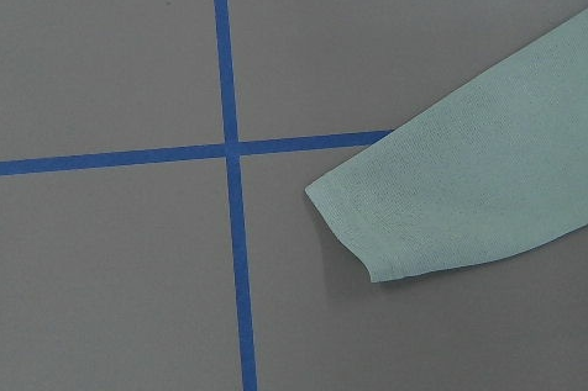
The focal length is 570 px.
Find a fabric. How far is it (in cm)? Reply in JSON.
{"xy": [568, 132], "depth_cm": 44.1}
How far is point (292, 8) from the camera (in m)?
0.436
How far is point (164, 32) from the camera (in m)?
0.425
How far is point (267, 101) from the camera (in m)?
0.426
